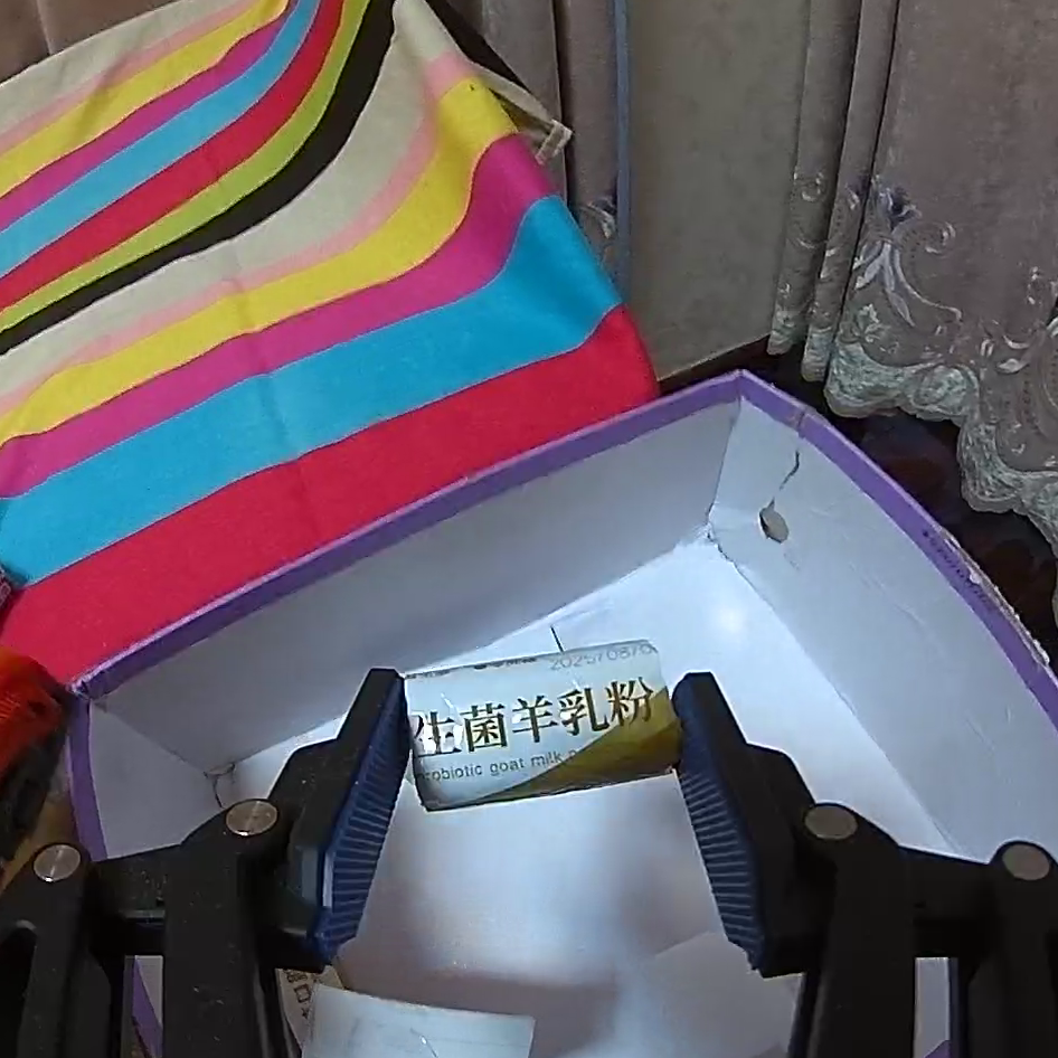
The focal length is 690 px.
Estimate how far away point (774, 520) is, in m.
0.306
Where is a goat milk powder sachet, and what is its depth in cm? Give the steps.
Position in the image: (557, 720)
Edge pixels: (412, 743), (671, 705)
Size in the image = sqrt((671 - 412)**2 + (743 - 705)**2) = 262 px
Physical size ~ 4.4 cm
Distance from the camera = focal length * physical size / size in the image = 690 * 4.4 / 262 = 11.6 cm
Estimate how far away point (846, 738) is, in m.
0.285
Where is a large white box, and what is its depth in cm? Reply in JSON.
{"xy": [856, 640], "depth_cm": 28.0}
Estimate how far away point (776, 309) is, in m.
1.023
